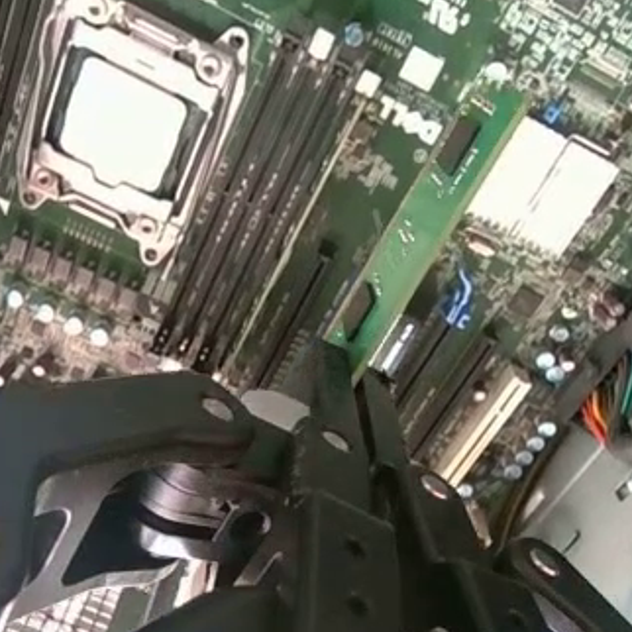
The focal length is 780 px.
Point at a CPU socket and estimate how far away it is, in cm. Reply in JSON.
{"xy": [138, 99], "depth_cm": 29.9}
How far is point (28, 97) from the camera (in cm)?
30.9
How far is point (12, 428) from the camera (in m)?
0.09
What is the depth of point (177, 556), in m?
0.11
